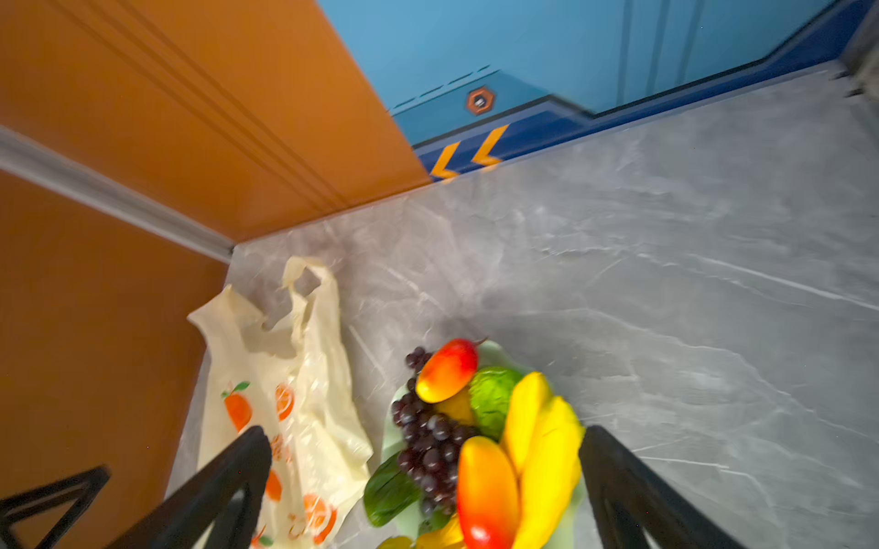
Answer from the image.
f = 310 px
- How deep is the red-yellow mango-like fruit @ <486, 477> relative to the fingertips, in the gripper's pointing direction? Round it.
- The red-yellow mango-like fruit @ <486, 477> is 9 centimetres ahead.
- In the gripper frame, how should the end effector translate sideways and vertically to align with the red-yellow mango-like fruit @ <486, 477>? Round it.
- To line the gripper up with the red-yellow mango-like fruit @ <486, 477> in its own frame, it should move 5 centimetres to the right and 17 centimetres down.
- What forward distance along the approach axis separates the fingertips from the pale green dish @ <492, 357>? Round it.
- It's 21 centimetres.
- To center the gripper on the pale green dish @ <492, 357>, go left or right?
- I'd say right.
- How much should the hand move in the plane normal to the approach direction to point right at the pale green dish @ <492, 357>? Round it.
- Aligning the claw with the pale green dish @ <492, 357> in the gripper's own frame takes 8 centimetres to the right and 16 centimetres down.
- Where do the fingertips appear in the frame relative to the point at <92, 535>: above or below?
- In the frame, the fingertips are above the point at <92, 535>.
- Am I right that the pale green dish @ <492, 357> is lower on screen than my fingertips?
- No.
